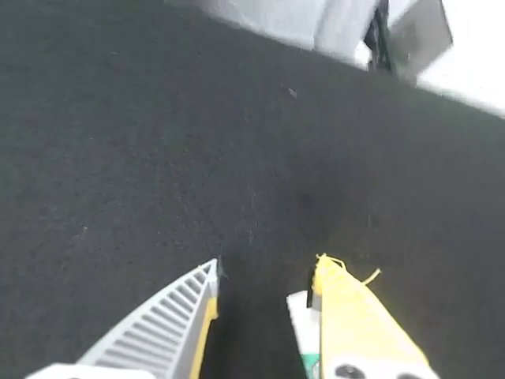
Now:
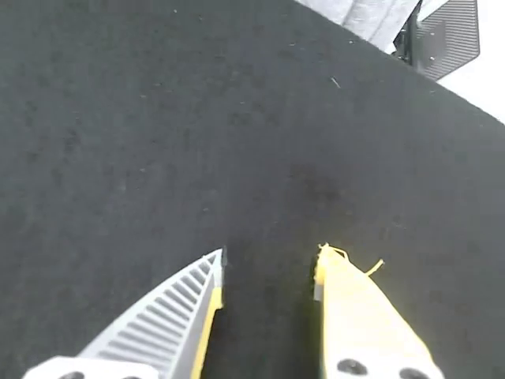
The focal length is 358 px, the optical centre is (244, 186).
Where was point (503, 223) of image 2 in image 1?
out of view
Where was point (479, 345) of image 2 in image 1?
out of view
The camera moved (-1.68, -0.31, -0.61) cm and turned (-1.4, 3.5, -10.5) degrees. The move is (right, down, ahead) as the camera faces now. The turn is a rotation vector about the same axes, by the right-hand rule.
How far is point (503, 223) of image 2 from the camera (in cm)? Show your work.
Match in image 1: out of view, so can't triangulate
Estimated depth ≈ 18.9 cm
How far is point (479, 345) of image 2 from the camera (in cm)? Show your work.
Match in image 1: out of view, so can't triangulate
Estimated depth ≈ 16.2 cm
